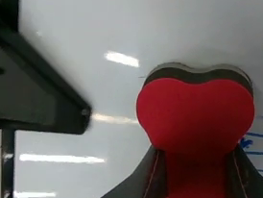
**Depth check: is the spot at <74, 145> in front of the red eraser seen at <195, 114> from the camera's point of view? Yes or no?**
no

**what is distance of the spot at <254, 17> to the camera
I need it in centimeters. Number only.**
12.5

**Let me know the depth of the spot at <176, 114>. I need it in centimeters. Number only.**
12.8

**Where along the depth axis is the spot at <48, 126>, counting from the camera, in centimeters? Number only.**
14.6

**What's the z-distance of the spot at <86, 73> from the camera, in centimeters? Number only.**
14.2

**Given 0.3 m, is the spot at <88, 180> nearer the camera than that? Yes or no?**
yes

